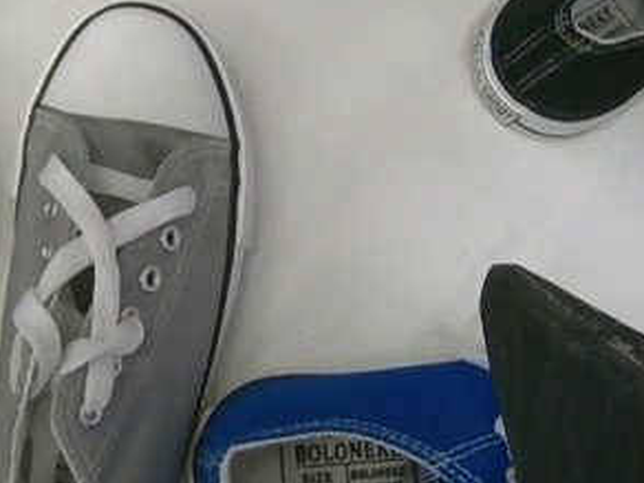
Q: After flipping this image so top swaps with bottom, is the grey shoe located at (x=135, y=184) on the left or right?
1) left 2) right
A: 1
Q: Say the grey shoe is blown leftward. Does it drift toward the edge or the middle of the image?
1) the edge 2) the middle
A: 1
